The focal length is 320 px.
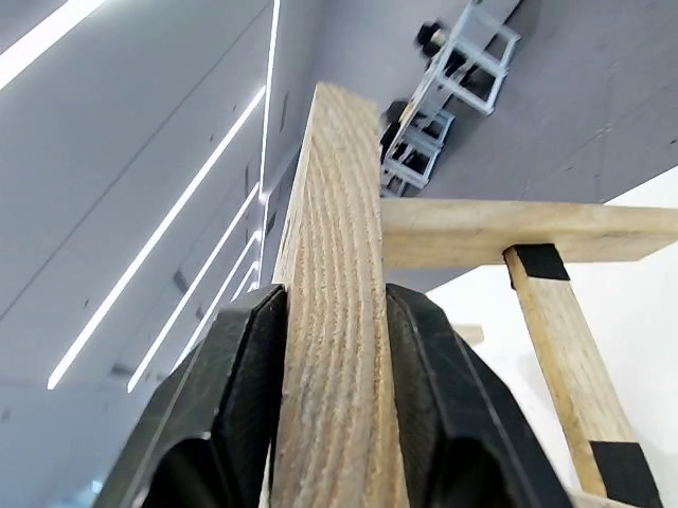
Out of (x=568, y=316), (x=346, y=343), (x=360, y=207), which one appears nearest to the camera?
(x=346, y=343)

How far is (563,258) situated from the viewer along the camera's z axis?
16.2 cm

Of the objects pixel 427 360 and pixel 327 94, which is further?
pixel 327 94

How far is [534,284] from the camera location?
14.3cm

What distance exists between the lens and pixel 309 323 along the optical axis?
0.279 ft

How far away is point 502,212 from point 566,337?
60mm

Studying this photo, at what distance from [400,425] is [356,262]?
1.78 inches

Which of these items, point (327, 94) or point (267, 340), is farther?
point (327, 94)

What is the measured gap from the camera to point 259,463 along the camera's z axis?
67 mm

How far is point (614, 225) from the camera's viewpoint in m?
0.142

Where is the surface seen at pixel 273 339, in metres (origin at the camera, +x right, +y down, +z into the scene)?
(-0.015, 0.016, 0.081)

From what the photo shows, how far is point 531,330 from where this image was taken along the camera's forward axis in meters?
0.144

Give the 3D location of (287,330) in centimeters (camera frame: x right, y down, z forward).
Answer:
(-1.3, 1.5, 8.6)

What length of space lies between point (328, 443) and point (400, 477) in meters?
0.018

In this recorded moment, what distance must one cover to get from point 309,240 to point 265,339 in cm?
3.5

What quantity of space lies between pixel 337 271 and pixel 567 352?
0.366 feet

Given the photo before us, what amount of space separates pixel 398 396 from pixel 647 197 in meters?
0.409

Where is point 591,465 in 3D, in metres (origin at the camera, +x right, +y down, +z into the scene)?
(0.098, 0.073, 0.121)

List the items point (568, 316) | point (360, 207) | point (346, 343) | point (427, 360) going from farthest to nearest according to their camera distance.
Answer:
1. point (568, 316)
2. point (360, 207)
3. point (346, 343)
4. point (427, 360)

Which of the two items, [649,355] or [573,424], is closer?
[573,424]

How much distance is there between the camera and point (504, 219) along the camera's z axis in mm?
138

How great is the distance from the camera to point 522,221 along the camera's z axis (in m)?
0.138

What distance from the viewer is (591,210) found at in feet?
0.467
